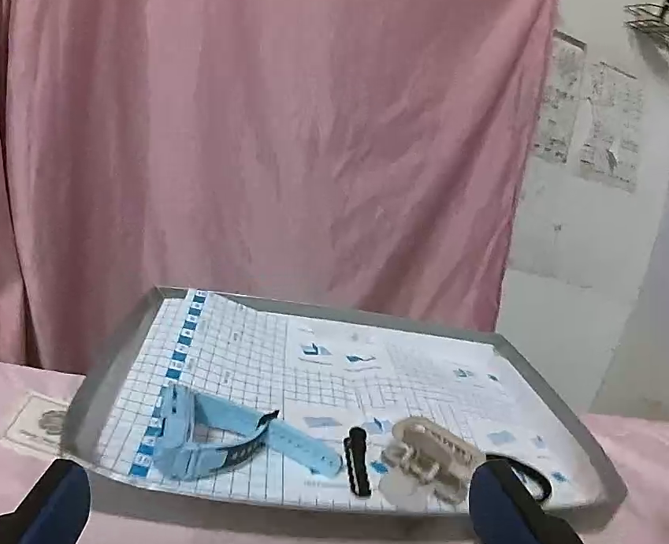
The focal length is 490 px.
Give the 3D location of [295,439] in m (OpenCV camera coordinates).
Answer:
(-0.022, 0.100, 0.276)

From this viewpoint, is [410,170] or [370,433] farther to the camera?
[410,170]

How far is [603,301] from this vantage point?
3.526 ft

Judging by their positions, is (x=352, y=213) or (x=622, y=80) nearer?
(x=352, y=213)

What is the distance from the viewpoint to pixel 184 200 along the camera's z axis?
2.607 ft

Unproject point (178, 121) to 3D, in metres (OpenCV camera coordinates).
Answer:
(-0.253, -0.258, 0.756)

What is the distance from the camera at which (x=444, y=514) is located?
22.2 centimetres

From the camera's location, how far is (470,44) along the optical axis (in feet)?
2.477

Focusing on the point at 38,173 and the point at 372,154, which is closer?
the point at 38,173

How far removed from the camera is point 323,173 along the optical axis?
786 millimetres

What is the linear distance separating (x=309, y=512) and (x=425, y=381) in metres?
0.218

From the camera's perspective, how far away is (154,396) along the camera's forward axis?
11.90 inches

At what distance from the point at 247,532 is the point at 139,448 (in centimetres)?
8.7

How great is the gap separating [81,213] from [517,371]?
70.0cm

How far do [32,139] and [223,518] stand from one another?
66.4cm

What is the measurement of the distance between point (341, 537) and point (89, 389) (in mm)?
172

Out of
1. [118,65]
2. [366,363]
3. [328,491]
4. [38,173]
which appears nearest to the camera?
[328,491]

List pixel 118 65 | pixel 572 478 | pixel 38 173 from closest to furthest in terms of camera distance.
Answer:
1. pixel 572 478
2. pixel 38 173
3. pixel 118 65

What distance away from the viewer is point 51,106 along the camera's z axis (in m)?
0.622

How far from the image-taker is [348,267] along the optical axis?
33.29 inches

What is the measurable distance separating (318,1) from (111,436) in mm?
695

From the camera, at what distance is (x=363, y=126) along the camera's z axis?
0.768 m

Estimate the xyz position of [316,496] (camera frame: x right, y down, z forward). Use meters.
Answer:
(-0.008, 0.127, 0.255)
